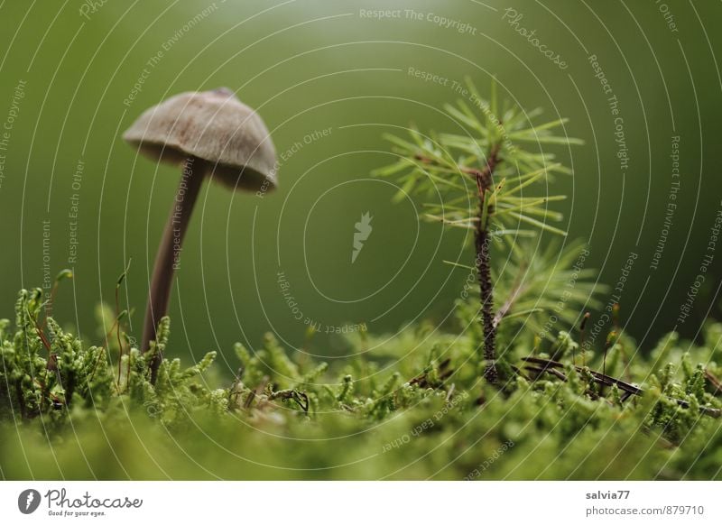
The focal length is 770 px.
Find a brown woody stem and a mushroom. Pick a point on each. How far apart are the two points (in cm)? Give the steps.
Brown woody stem: pixel (486, 267), depth ~ 14.6 cm
Mushroom: pixel (201, 155), depth ~ 15.0 cm
Gap across the image ~ 5.9 cm
Depth gap = 15.0 - 14.6 = 0.4 cm
Straight-line distance = sqrt(gap across the image**2 + depth gap**2) = sqrt(5.9**2 + 0.4**2) = 5.9 cm
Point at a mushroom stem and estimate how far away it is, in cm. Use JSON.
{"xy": [171, 254], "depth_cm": 15.8}
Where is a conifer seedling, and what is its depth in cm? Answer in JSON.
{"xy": [484, 183], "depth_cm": 14.9}
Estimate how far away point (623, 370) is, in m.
0.161
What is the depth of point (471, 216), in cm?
14.9
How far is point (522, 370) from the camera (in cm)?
14.8
